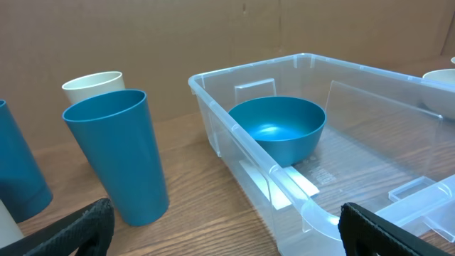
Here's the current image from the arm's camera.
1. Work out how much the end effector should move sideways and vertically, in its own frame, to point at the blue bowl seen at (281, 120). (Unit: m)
The in-plane displacement from the gripper axis to the blue bowl seen at (281, 120) amounts to 0.107 m right and 0.118 m down.
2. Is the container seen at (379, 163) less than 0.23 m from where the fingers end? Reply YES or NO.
NO
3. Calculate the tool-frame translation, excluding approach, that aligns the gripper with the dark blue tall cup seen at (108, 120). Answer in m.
Move the gripper 0.119 m left and 0.021 m down.
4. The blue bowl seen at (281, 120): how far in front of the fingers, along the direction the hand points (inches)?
14.0 in from the fingertips.
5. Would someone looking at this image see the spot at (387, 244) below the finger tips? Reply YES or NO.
YES.
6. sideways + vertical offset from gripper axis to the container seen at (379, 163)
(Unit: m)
The sideways and vertical offset from the gripper's axis to the container seen at (379, 163) is 0.242 m right and 0.138 m down.
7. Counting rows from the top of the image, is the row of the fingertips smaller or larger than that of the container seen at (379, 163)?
The row number is larger for the fingertips.
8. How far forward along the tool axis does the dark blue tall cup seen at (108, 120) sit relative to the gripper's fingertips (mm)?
138 mm.
